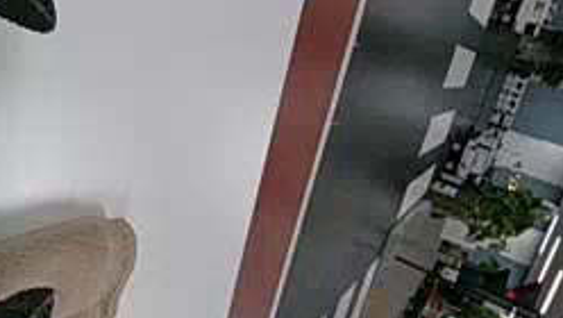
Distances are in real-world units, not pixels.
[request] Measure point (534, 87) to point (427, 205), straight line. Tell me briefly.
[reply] Somewhere around 623.1 cm.
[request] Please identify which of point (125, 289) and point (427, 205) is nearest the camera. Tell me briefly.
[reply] Looks like point (125, 289).
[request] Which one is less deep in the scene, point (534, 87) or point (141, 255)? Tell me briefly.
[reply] Point (141, 255) is closer.
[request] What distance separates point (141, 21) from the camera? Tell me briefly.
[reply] Close to 31.5 cm.
